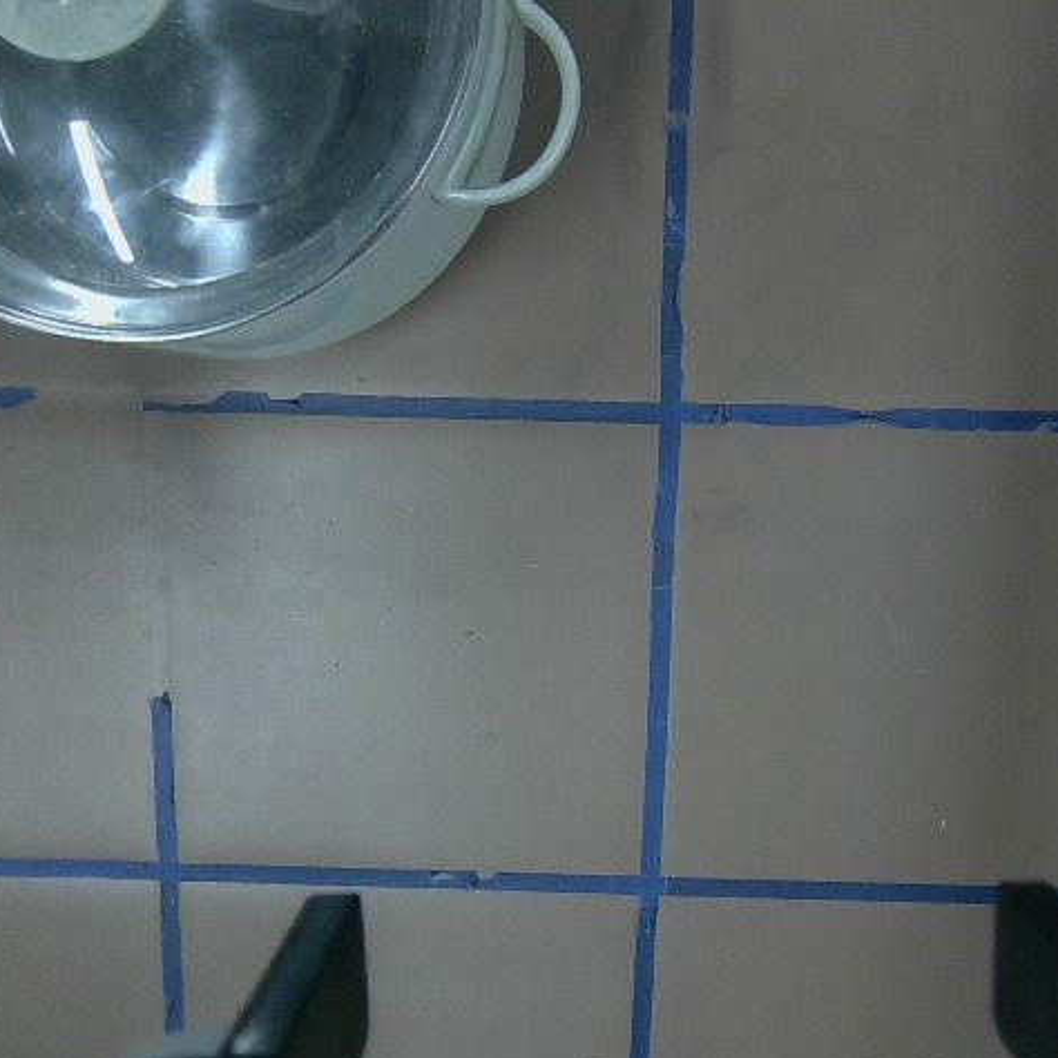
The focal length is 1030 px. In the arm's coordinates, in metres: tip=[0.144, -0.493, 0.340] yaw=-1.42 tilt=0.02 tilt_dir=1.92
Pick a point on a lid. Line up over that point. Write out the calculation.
Lid: at (168, 132)
Going straight down, the gripper lands at: (635, 588)
Gap right in the image ~ -0.189 m
Gap up in the image ~ 0.200 m
Image right, in the arm's axes = (cos(yaw), sin(yaw)) = (cos(-1.42), sin(-1.42)) = (0.150, -0.989)
Image up, in the arm's axes = (-sin(yaw), cos(yaw)) = (0.989, 0.150)
Move = gap right * image right + gap up * image up = -0.189 * (0.150, -0.989) + 0.200 * (0.989, 0.150) = (0.169, 0.217) m
Goal = tip + move = (0.144, -0.493) + (0.169, 0.217) = (0.313, -0.276) m
Length of the move = sqrt(0.169**2 + 0.217**2) = 0.275 m
Lined up already (within 0.02 m)? 0.275 >= 0.02, so no
